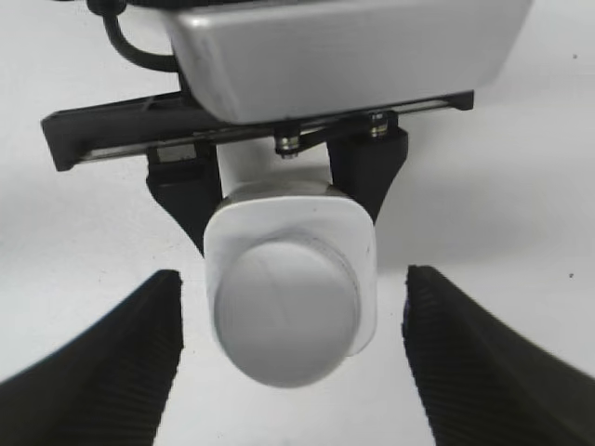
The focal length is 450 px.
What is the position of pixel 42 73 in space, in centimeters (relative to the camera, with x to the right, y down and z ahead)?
(-13.9, -7.1, 24.8)

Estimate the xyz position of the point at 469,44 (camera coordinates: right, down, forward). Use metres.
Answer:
(0.037, -0.035, 0.099)

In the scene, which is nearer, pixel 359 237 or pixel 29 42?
pixel 359 237

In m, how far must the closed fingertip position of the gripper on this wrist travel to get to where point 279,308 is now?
0.01

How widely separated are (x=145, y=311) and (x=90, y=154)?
10.1 centimetres

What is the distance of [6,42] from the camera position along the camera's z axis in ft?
0.81

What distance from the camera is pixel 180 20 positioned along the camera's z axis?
0.291 ft

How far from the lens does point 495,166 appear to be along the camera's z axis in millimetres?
243

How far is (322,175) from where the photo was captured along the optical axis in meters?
0.25

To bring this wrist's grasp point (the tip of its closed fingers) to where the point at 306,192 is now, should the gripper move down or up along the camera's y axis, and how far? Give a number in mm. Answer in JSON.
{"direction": "up", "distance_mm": 30}

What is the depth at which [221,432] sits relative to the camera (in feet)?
0.88

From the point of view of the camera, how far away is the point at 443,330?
0.10 metres

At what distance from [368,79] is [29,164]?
22.6cm

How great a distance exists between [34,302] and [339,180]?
192 mm

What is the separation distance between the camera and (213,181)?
18.0 cm

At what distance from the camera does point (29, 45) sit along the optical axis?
24.6cm

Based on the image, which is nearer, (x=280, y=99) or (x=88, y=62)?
(x=280, y=99)

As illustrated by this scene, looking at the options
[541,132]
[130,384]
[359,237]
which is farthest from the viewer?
[541,132]

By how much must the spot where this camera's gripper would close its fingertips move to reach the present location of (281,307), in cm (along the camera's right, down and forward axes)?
(-0.4, 0.4, 1.2)

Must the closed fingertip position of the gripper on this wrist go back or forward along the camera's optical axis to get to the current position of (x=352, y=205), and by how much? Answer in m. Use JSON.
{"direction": "forward", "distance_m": 0.042}

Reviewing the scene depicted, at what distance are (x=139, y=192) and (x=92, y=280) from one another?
5.8cm

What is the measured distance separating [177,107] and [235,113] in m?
0.07

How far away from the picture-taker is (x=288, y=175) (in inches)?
9.92

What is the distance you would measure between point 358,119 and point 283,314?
88mm

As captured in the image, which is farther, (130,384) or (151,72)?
(151,72)

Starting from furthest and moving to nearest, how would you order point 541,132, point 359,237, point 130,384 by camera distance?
point 541,132 > point 359,237 > point 130,384

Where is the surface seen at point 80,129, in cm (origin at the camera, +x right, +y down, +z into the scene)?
(-7.9, -2.8, 16.6)
